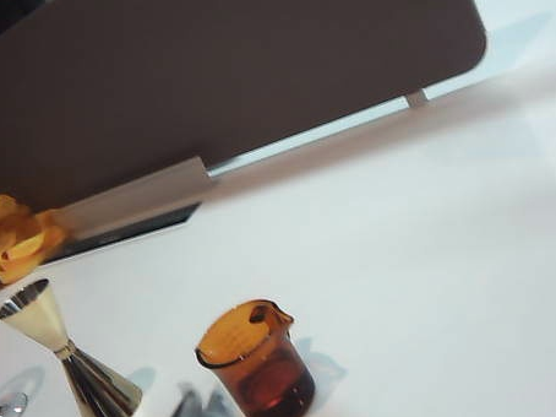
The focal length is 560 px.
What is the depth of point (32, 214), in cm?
107.0
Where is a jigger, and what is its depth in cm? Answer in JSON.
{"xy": [108, 397], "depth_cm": 43.9}
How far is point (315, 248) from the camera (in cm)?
52.6
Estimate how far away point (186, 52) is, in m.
0.764
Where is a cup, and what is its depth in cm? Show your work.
Location: (282, 397)
Edge pixels: (224, 314), (306, 411)
Size in pixels = √((306 − 224)² + (411 − 314)²) = 127 px
Physical size ≈ 8.1 cm
Depth = focal length × physical size ÷ size in pixels = 560 × 8.1 ÷ 127 = 35.7 cm
